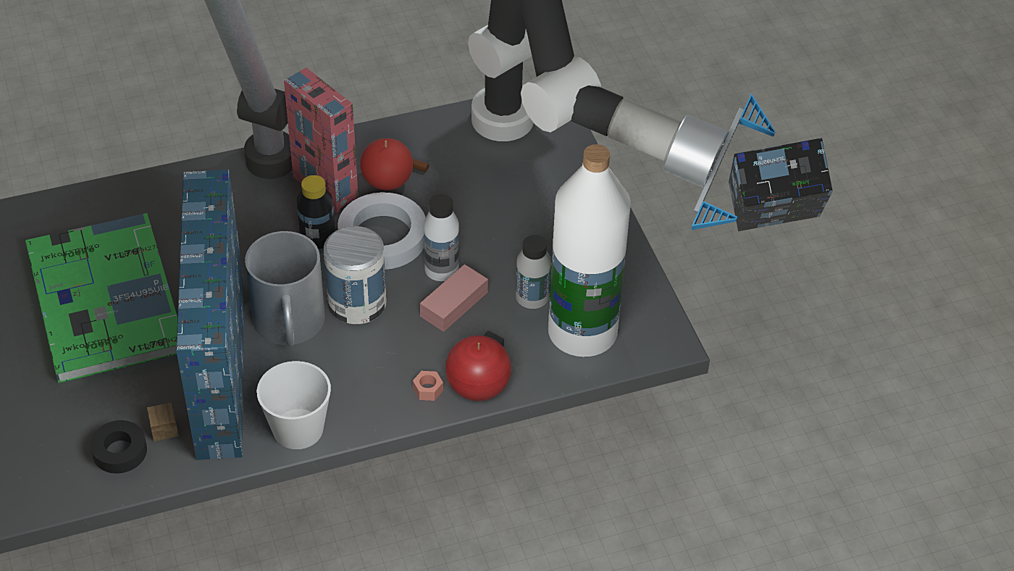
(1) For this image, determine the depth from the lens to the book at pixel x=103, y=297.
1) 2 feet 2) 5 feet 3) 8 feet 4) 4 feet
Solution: 3)
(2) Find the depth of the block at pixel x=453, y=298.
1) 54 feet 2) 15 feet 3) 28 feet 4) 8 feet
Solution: 4)
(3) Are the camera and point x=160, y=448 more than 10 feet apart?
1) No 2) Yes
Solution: 1)
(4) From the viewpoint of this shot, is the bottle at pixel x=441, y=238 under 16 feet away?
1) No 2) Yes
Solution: 2)
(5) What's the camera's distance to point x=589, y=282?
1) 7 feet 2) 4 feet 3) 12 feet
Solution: 1)
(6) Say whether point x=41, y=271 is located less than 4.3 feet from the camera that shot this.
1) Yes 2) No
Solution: 2)
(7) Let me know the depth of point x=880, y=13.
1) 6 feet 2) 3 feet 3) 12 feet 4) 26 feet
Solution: 3)
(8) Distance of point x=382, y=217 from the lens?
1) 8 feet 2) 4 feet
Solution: 1)
